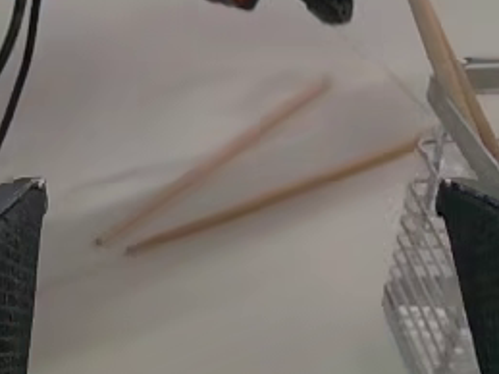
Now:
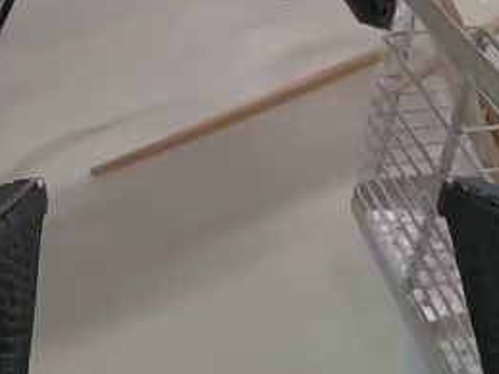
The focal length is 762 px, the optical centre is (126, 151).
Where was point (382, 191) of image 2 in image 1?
[410, 288]
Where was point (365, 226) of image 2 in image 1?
[393, 324]
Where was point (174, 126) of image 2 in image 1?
[210, 207]
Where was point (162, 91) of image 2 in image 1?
[201, 171]
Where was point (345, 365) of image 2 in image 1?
out of view
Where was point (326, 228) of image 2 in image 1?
[355, 321]
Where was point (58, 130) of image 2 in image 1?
[98, 205]
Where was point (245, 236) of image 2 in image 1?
[274, 324]
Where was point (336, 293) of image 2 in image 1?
out of view
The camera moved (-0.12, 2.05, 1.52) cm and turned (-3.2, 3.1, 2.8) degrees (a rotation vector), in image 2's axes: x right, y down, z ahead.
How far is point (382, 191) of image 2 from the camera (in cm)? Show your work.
Match in image 1: (410, 288)
Lens distortion: small
Without the rotation = (410, 288) rotated by (3.2, -3.1, -2.8) degrees = (367, 230)
Shift in y = 230 - 191 = 39 px
Pixels from centre = 230 - 151 = 79 px
Depth = (focal length × move down - pixels from centre × move ahead) / shift = (762 × 2.05 - 79 × 1.52) / 39 = (1562.1 - 120.08) / 39 = 1442.02 / 39 = 37.0 cm
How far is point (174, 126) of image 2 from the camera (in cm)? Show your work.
Match in image 1: (210, 207)
Lens distortion: small
Without the rotation = (210, 207) rotated by (3.2, -3.1, -2.8) degrees = (170, 161)
Shift in y = 161 - 126 = 35 px
Pixels from centre = 161 - 151 = 10 px
Depth = (focal length × move down - pixels from centre × move ahead) / shift = (762 × 2.05 - 10 × 1.52) / 35 = (1562.1 - 15.2) / 35 = 1546.9 / 35 = 44.2 cm
